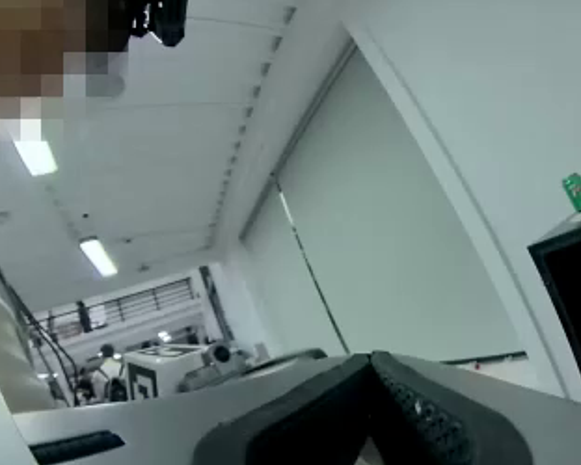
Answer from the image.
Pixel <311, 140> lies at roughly 2211 mm from the camera.
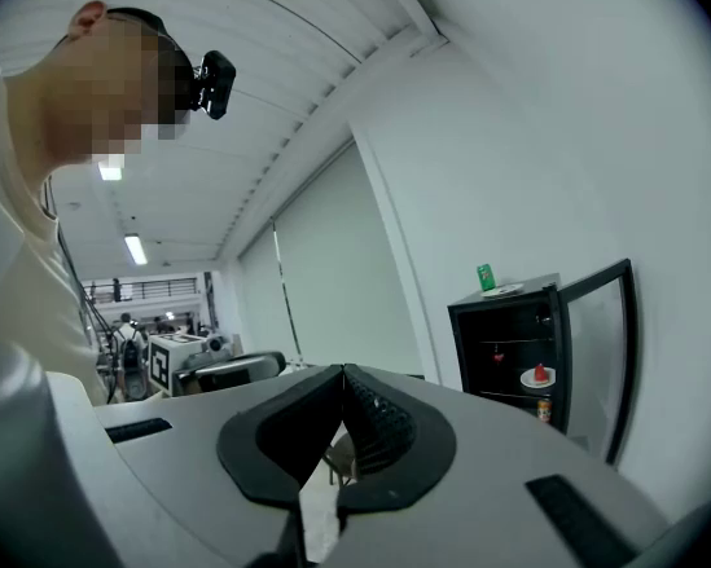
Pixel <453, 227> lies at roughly 981 mm from the camera.
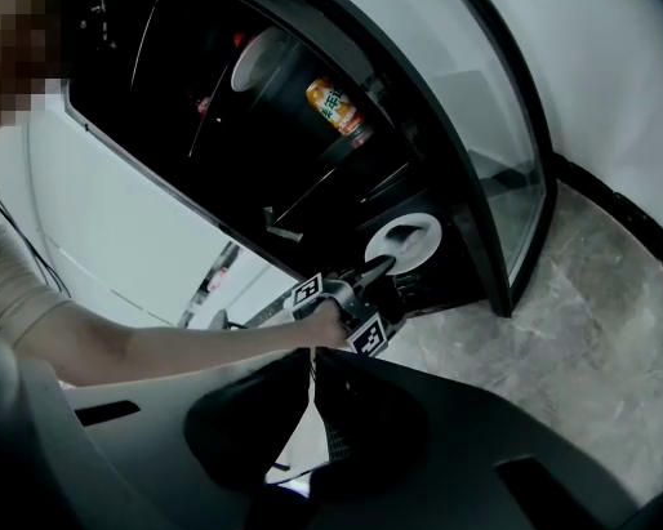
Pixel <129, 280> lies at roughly 1224 mm from the camera.
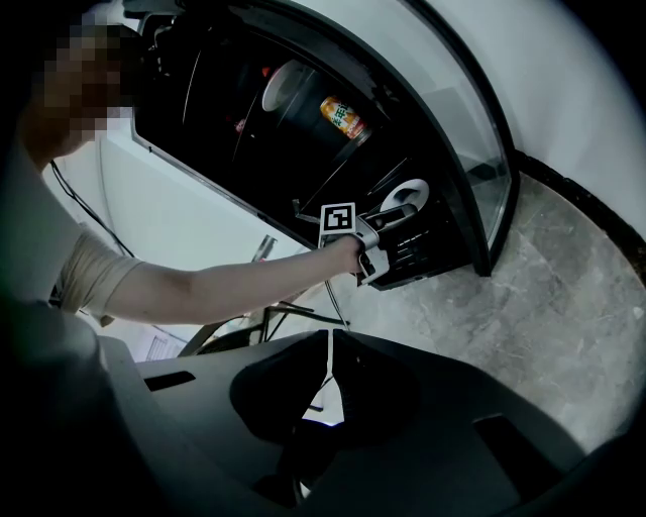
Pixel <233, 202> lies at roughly 344 mm from the camera.
